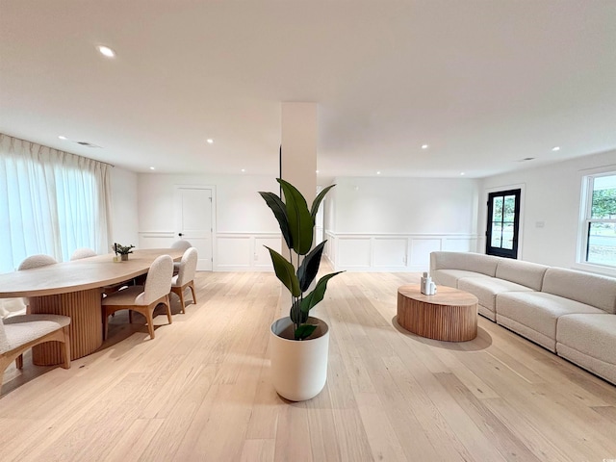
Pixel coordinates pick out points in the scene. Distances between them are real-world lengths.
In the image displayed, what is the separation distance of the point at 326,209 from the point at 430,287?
512 centimetres

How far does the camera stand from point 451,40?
1.41 metres

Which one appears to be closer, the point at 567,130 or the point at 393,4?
the point at 393,4

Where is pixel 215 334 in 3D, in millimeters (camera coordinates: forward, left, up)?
(2748, 1035, -1153)

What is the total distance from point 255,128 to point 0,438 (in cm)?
297

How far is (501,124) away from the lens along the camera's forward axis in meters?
2.63

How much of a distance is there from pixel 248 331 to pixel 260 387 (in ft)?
3.25

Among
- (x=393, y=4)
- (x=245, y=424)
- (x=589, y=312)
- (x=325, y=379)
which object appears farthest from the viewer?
(x=589, y=312)

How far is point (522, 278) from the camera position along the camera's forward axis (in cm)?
340

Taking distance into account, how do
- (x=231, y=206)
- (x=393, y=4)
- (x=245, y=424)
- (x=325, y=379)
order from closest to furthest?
(x=393, y=4) < (x=245, y=424) < (x=325, y=379) < (x=231, y=206)

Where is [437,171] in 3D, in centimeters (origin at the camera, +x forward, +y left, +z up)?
(532, -279, 128)

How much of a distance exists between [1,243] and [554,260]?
8.29 meters

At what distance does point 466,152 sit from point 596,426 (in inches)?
130

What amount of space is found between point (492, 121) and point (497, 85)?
86 centimetres

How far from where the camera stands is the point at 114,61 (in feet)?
5.31

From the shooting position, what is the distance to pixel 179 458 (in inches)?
51.6

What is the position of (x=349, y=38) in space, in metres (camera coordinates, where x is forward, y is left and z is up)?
(1.41, -0.24, 1.10)

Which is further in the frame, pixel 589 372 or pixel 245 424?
pixel 589 372

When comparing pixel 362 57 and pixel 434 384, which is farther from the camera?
pixel 434 384

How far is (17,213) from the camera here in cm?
329

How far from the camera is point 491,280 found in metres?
3.61

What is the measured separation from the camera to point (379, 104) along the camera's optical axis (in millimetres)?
2193

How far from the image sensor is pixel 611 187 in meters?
3.60
